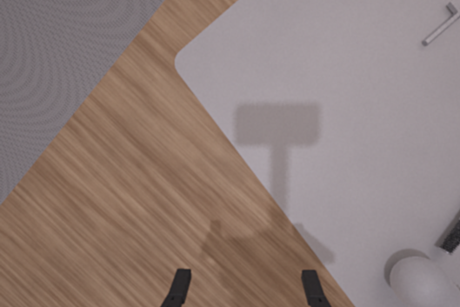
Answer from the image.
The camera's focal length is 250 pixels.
[request] left or right of the gripper, the surface at <204, 113>? Reply in plain English.
[reply] The answer is left.
[request] What's the forward offset of the hex key at <446, 23> from the fingertips along the tool axis (inches)? Reply in plain English.
[reply] Approx. 5.0 in.
[request] Which way is the hex key at <446, 23> from the gripper, left or right? Reply in plain English.
[reply] Going by the photo, right.
[request] Should you shift left or right to be lined up with the bulb at <436, 292>? Reply in plain English.
[reply] Right!
[request] Is the bulb at <436, 292> still farther away than 0.48 in along the line the tool tip is pointing? True or false?
[reply] True
